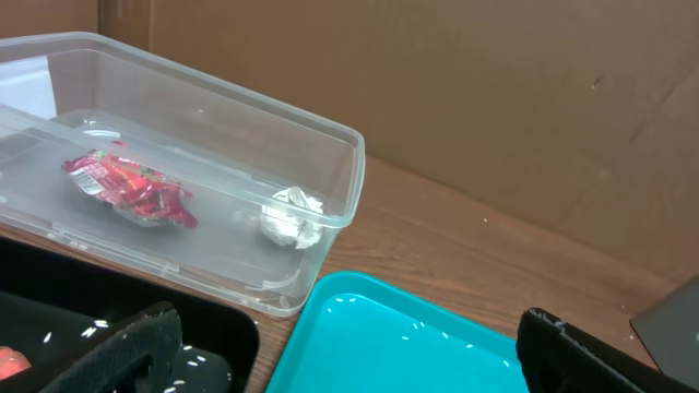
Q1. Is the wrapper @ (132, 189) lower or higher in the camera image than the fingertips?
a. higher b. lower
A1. a

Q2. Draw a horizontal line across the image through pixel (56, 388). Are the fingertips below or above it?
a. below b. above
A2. b

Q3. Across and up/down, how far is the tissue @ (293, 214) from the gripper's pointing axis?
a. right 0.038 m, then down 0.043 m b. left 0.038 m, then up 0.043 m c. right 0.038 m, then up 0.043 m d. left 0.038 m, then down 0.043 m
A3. d

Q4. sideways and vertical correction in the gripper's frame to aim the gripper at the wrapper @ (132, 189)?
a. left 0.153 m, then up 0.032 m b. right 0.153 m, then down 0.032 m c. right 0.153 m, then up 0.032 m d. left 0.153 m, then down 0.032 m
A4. d

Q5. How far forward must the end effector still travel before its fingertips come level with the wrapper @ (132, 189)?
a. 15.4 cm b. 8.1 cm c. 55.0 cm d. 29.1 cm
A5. a

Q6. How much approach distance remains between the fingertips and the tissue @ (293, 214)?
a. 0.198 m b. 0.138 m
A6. b

